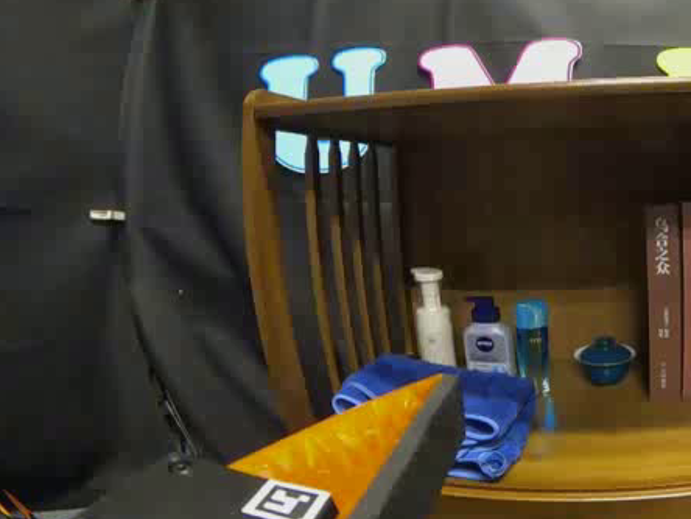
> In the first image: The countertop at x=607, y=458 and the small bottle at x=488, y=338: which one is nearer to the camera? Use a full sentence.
In the depth comparison of the countertop at x=607, y=458 and the small bottle at x=488, y=338, the closer one is the countertop.
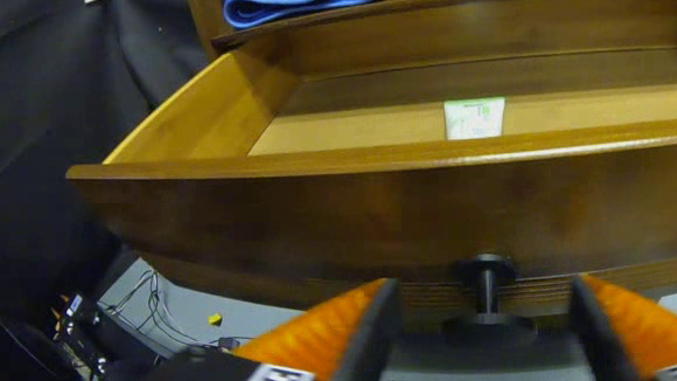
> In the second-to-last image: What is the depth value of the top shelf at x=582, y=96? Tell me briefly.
The depth of the top shelf at x=582, y=96 is 31.3 centimeters.
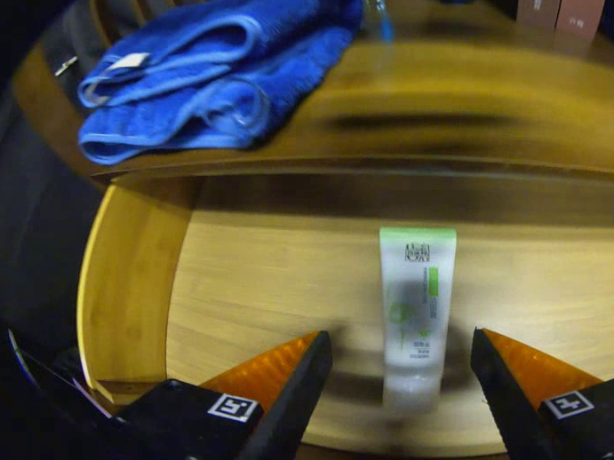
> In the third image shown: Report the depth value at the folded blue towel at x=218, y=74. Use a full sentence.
The camera sees the folded blue towel at x=218, y=74 at a depth of 11.0 centimeters.
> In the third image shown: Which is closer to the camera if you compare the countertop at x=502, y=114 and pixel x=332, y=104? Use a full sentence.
Looking at the countertop at x=502, y=114 and pixel x=332, y=104, what sits nearer the lens is the countertop at x=502, y=114.
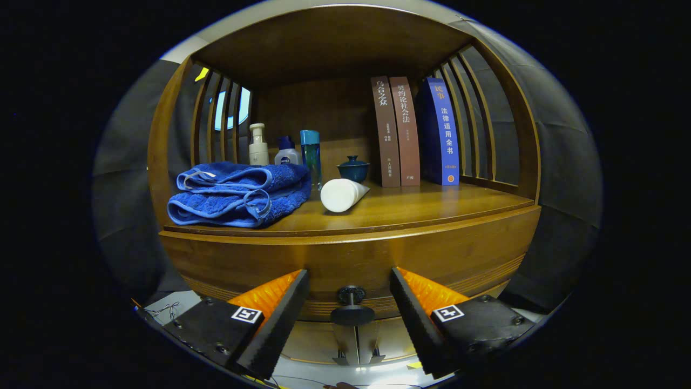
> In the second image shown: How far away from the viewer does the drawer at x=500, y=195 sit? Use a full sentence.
The camera sees the drawer at x=500, y=195 at a depth of 10.8 centimeters.
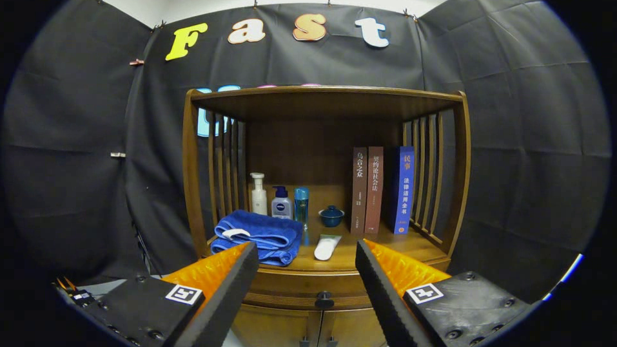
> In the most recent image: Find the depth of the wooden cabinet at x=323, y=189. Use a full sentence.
In camera coordinates, the wooden cabinet at x=323, y=189 has a depth of 70.2 centimeters.
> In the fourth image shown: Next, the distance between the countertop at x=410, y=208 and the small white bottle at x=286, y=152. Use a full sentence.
A string stretched from the countertop at x=410, y=208 to the small white bottle at x=286, y=152 would measure 29.3 centimeters.
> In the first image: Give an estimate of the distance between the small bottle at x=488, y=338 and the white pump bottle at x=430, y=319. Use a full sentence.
The 3D distance between the small bottle at x=488, y=338 and the white pump bottle at x=430, y=319 comes to 7.5 centimeters.
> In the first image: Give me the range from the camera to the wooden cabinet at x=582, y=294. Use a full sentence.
Relative to the camera, the wooden cabinet at x=582, y=294 sits at a depth of 64.7 centimeters.
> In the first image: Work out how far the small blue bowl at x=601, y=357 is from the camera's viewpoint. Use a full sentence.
From where the picture was taken, the small blue bowl at x=601, y=357 is about 54.7 centimeters away.
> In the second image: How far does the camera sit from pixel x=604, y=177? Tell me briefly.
From the lens, pixel x=604, y=177 is about 9.1 centimeters away.
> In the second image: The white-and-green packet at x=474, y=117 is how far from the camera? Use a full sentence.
The camera is separated from the white-and-green packet at x=474, y=117 by 28.5 centimeters.
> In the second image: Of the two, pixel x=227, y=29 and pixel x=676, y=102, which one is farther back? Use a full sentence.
From the camera's viewpoint, the farther of pixel x=227, y=29 and pixel x=676, y=102 is pixel x=227, y=29.
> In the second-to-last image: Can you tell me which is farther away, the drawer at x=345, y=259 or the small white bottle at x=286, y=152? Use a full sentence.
Given the drawer at x=345, y=259 and the small white bottle at x=286, y=152, the farther one from the lens is the small white bottle.
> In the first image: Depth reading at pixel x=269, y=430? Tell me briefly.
The distance from the camera to pixel x=269, y=430 is 138.8 centimeters.
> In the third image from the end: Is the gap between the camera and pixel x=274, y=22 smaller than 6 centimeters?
no
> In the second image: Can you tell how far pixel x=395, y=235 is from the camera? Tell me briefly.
In camera coordinates, pixel x=395, y=235 has a depth of 13.4 centimeters.
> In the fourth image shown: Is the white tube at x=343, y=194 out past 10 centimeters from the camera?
yes
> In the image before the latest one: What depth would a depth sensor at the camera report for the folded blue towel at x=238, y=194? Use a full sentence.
The distance between the lens and the folded blue towel at x=238, y=194 is 15.6 centimeters.
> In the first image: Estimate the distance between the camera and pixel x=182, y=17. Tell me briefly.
The range from the camera to pixel x=182, y=17 is 131.2 centimeters.
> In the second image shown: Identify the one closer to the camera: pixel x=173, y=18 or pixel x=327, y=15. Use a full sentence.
Comparing pixel x=173, y=18 and pixel x=327, y=15, the smaller distance from the camera belongs to pixel x=327, y=15.
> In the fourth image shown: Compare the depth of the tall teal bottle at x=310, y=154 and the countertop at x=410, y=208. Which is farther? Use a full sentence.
Depth comparison of the tall teal bottle at x=310, y=154 and the countertop at x=410, y=208: the farther is the tall teal bottle.
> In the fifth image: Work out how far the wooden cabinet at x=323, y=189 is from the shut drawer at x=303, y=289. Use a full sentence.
The wooden cabinet at x=323, y=189 and the shut drawer at x=303, y=289 sit about 39.9 centimeters from each other.
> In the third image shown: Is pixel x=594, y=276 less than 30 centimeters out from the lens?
yes
